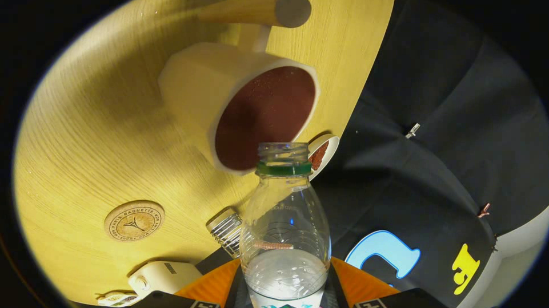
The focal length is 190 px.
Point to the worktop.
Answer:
(88, 139)

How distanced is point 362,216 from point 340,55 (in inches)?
23.59

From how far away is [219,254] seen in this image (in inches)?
20.18

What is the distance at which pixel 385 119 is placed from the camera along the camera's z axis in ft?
2.769

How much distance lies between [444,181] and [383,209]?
18.73 inches

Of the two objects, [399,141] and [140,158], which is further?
[399,141]

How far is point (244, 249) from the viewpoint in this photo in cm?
10.0

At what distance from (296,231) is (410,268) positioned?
2.426 ft

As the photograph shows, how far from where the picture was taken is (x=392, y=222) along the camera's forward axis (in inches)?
22.36

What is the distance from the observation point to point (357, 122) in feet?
2.894

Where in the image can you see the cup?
(239, 110)

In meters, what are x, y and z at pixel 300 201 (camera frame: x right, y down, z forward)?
(0.014, 0.030, 0.099)

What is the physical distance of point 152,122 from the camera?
5.71 inches

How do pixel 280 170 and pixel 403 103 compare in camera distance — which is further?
pixel 403 103

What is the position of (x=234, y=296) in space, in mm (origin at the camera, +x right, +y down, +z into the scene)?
(-25, 89, 72)

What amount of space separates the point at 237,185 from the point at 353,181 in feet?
1.705

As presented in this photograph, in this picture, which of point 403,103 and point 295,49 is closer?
point 295,49

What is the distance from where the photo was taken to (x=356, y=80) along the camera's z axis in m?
0.441

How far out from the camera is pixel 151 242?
231 mm
